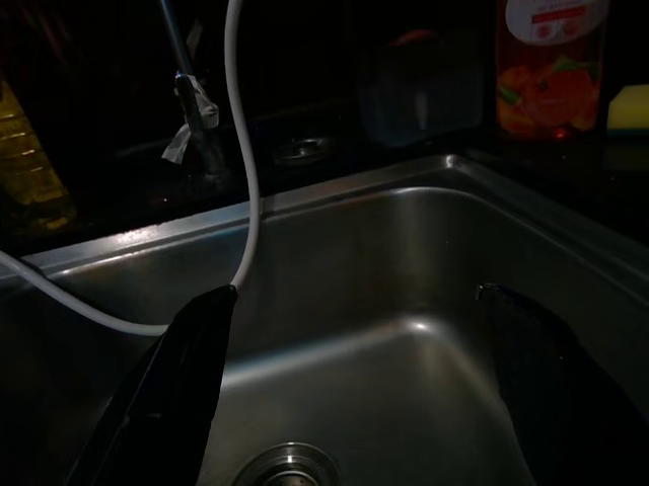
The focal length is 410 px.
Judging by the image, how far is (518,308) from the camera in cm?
8.9

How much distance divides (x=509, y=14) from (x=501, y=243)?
207mm

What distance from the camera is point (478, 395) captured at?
418mm

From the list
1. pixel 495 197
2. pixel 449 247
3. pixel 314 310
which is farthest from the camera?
pixel 314 310

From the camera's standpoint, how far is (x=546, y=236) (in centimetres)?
31.1

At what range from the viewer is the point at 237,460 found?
1.425 ft

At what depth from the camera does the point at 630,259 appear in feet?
0.830

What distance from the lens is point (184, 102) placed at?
0.405m

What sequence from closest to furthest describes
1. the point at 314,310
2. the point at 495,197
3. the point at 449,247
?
1. the point at 495,197
2. the point at 449,247
3. the point at 314,310

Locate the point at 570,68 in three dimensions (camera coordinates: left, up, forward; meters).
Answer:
(-0.226, 0.152, 0.367)

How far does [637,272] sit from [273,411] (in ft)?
1.253

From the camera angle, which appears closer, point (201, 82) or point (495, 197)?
point (495, 197)

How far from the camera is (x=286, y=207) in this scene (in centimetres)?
45.6

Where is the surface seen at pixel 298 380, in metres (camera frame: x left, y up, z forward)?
(0.026, -0.176, 0.503)

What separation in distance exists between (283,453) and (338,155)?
33.5 cm

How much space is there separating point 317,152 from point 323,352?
0.250m

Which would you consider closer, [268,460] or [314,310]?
[268,460]

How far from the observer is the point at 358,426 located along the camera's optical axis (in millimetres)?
439

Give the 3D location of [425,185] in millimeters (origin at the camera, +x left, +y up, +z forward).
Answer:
(-114, 55, 446)

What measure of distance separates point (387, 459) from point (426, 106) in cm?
37.8

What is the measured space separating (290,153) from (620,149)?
32.8 cm

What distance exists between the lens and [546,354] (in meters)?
0.079
